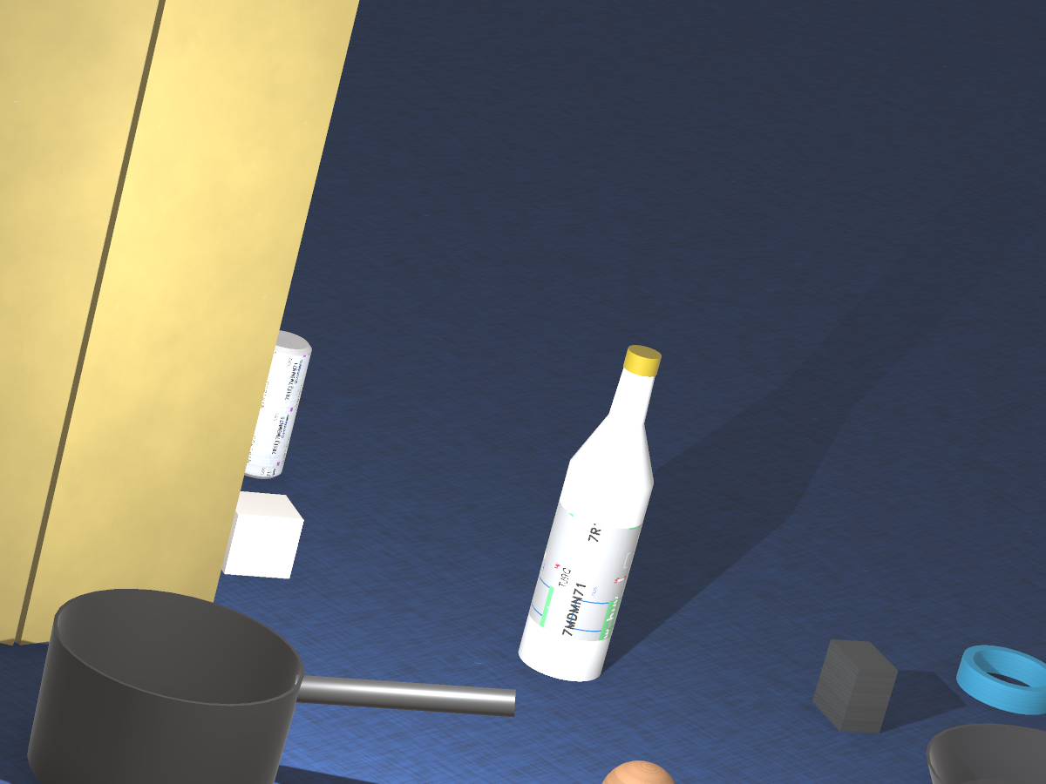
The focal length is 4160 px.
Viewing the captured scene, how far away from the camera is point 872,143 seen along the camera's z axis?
5.585 metres

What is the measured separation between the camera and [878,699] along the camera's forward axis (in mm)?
3707

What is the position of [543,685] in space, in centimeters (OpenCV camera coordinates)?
(1.8, 25.7, 364.0)

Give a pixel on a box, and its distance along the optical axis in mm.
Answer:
(262, 537), 3691 mm

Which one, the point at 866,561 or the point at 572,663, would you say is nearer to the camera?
the point at 572,663

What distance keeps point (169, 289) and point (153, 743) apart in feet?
1.376

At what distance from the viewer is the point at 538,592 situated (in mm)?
3660

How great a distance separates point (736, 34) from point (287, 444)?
216.8 centimetres

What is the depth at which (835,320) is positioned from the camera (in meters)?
4.820

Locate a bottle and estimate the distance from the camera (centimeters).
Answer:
(594, 535), 361.4 centimeters

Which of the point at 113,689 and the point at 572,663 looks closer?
the point at 113,689

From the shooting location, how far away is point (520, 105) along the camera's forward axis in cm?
533.2

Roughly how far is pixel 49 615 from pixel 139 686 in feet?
0.464

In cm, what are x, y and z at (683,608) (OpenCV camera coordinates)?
(15.0, 20.2, 388.5)

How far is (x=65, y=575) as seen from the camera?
135.93 inches

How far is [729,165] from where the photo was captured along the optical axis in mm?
5311

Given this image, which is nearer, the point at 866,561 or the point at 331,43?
the point at 331,43

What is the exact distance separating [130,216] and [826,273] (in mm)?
1785

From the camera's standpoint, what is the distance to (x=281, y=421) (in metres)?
3.904
